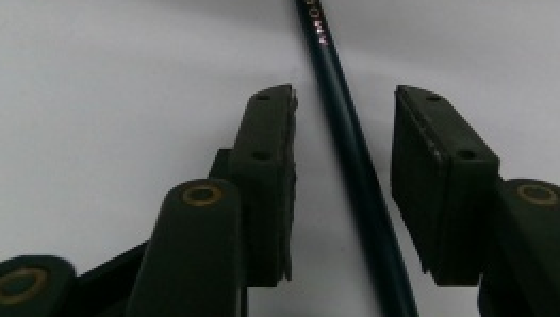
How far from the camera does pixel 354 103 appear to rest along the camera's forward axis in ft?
0.364

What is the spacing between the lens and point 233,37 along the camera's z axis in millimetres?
109

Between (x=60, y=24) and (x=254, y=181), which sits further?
(x=60, y=24)

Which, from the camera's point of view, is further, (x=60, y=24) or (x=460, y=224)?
(x=60, y=24)

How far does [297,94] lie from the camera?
0.360ft

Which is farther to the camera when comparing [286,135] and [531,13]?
[531,13]

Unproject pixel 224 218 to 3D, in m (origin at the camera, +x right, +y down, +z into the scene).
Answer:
(-0.008, 0.008, 0.065)

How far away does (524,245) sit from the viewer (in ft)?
0.200

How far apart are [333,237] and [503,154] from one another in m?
0.049

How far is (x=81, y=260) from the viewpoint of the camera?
10.3 centimetres

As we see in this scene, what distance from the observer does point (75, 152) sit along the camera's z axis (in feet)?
0.341

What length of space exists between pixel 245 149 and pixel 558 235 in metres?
0.048

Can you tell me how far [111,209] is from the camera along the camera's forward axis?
104 millimetres

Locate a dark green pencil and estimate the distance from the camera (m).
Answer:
(322, 52), 0.109 m

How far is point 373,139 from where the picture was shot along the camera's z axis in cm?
11.1

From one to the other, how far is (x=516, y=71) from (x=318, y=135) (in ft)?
0.184

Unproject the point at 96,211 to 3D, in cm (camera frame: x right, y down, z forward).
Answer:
(-3.9, 1.1, 10.4)

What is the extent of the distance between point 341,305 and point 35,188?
0.236 feet
